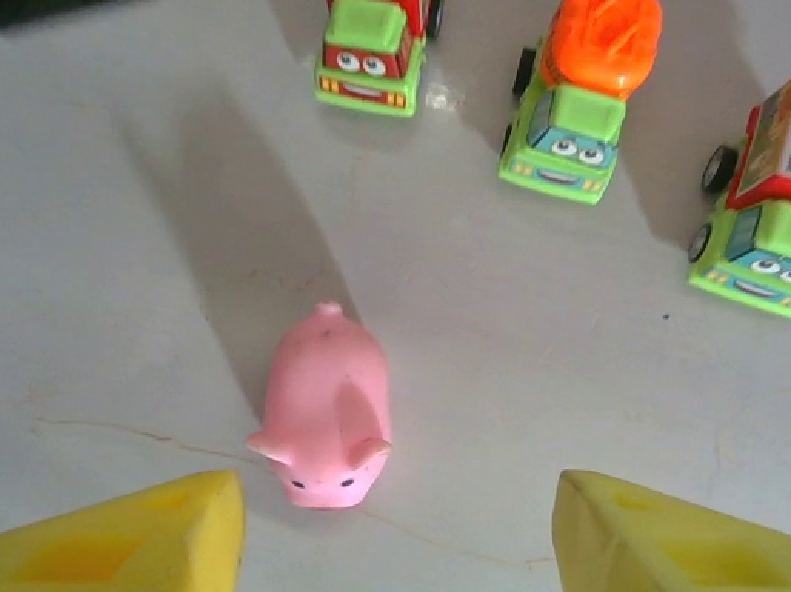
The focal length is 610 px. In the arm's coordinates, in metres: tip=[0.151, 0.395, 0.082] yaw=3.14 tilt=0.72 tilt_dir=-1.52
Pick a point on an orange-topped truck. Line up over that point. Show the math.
Orange-topped truck: at (577, 79)
Spot straight below the gripper: (411, 479)
Offset right in the image ≈ 0.041 m
Offset up in the image ≈ 0.094 m
Image right, in the arm's axes = (cos(yaw), sin(yaw)) = (cos(3.14), sin(3.14)) = (-1.000, 0.002)
Image up, in the arm's axes = (-sin(yaw), cos(yaw)) = (-0.002, -1.000)
Move = offset right * image right + offset up * image up = 0.041 * (-1.000, 0.002) + 0.094 * (-0.002, -1.000) = (-0.041, -0.094) m
Target = tip + move = (0.151, 0.395) + (-0.041, -0.094) = (0.110, 0.301) m
Distance to move = sqrt((-0.041)^2 + (-0.094)^2) = 0.103 m
Already lined up (within 0.02 m)? 0.103 >= 0.02, so no
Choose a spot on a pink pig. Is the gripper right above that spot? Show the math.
Pink pig: at (325, 437)
Spot straight below the gripper: (411, 479)
Offset right in the image ≈ -0.018 m
Offset up in the image ≈ 0.010 m
Image right, in the arm's axes = (cos(yaw), sin(yaw)) = (cos(3.14), sin(3.14)) = (-1.000, 0.002)
Image up, in the arm's axes = (-sin(yaw), cos(yaw)) = (-0.002, -1.000)
Move = offset right * image right + offset up * image up = -0.018 * (-1.000, 0.002) + 0.010 * (-0.002, -1.000) = (0.018, -0.010) m
Target = tip + move = (0.151, 0.395) + (0.018, -0.010) = (0.169, 0.385) m
Distance to move = sqrt(0.018^2 + (-0.010)^2) = 0.021 m
Lined up (within 0.02 m)? 0.021 >= 0.02, so no
